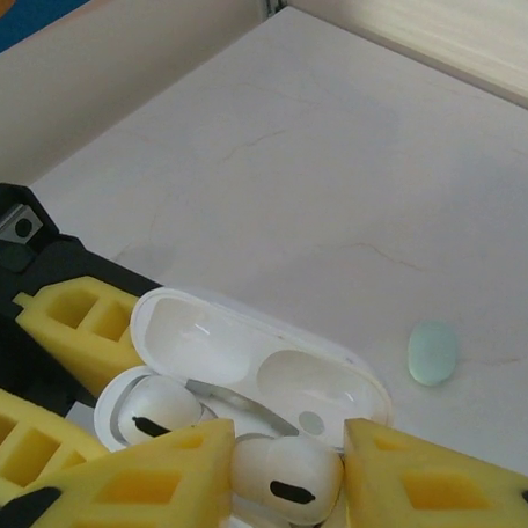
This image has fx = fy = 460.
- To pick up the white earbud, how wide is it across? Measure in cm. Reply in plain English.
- About 1.3 cm, judging by the image.
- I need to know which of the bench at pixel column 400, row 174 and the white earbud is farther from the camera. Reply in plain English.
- The farther one is the bench.
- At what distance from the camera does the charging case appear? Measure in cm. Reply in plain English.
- Somewhere near 9.8 cm.
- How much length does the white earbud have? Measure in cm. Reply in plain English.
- Maybe 2.1 cm.
